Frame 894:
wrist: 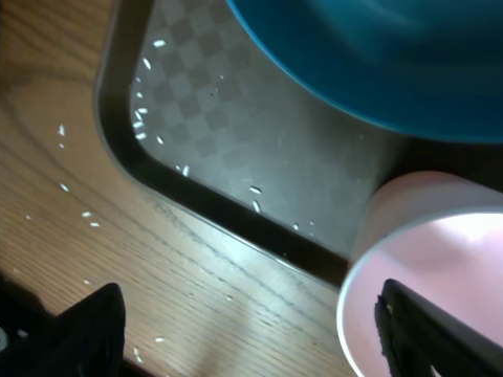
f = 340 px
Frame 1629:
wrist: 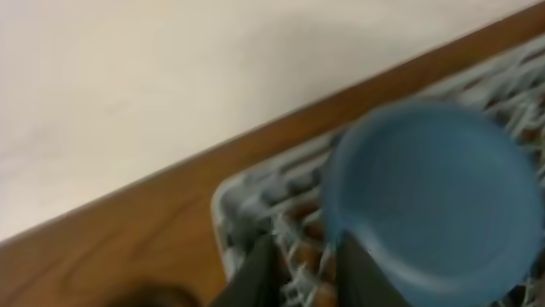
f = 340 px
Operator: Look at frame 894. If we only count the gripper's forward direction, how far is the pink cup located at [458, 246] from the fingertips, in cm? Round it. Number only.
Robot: 7
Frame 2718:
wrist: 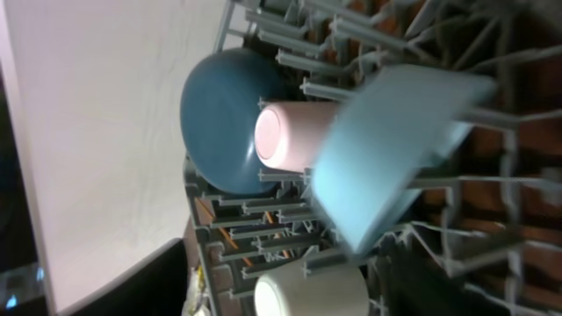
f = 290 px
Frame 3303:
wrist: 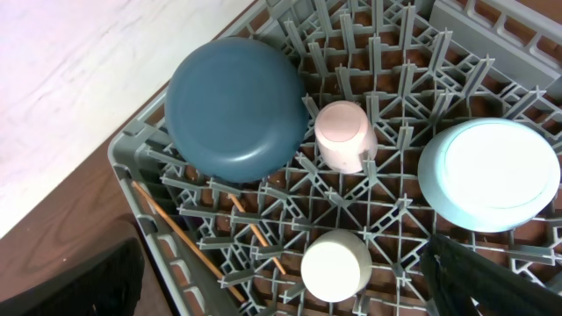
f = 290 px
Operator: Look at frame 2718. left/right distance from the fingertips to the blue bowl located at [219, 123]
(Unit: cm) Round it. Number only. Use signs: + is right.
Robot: -7
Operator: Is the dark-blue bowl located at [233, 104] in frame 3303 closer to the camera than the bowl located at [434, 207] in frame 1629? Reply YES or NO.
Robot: NO
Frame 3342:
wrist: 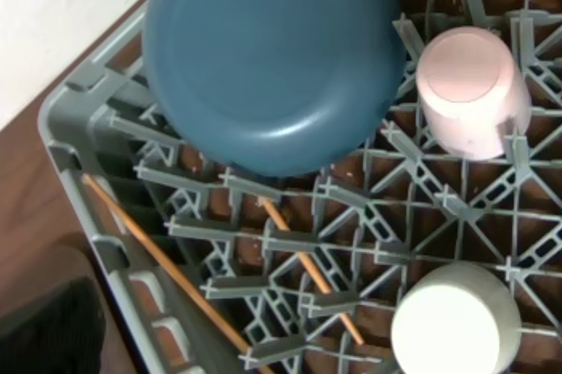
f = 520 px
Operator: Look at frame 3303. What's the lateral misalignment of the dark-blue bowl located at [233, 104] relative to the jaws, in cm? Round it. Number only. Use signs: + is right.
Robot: -6
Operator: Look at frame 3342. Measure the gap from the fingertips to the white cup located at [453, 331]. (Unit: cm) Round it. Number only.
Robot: 20
